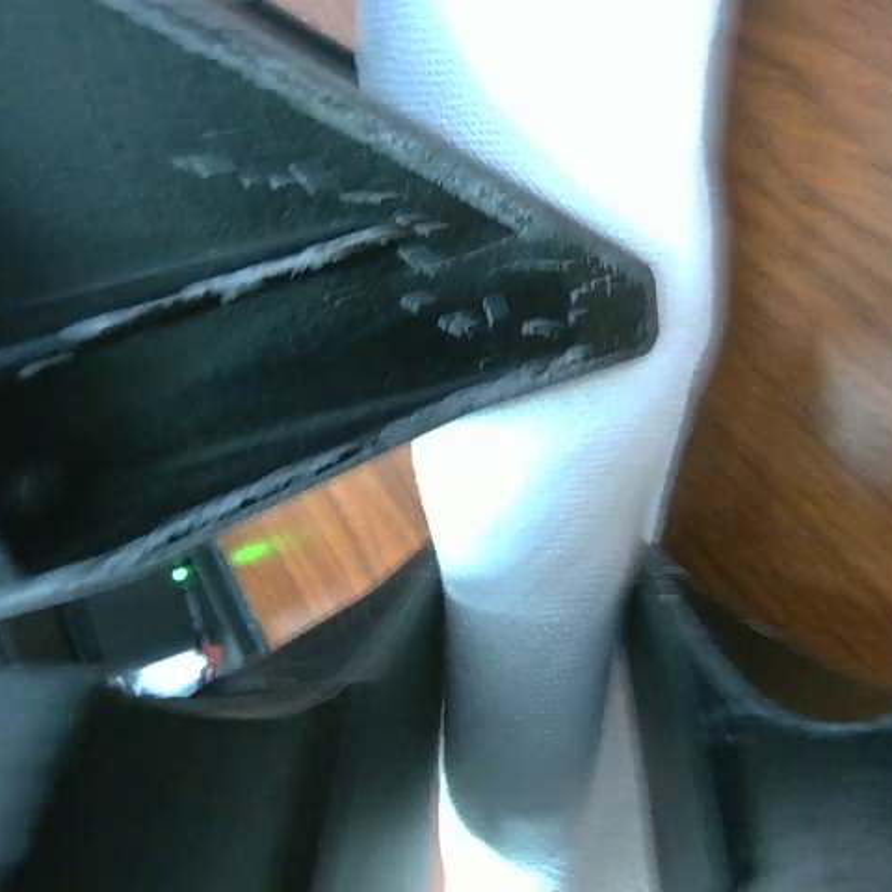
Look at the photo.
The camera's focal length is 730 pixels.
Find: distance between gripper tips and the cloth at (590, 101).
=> 0.084 meters
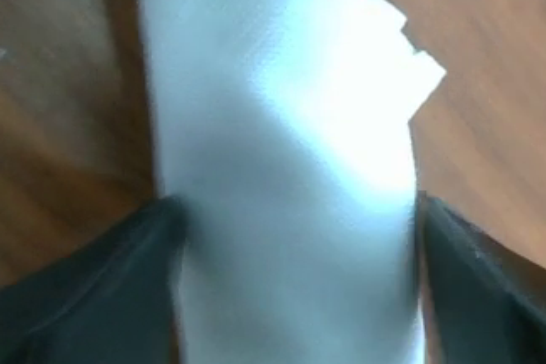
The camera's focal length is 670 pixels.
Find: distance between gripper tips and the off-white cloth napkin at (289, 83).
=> 0.024 meters
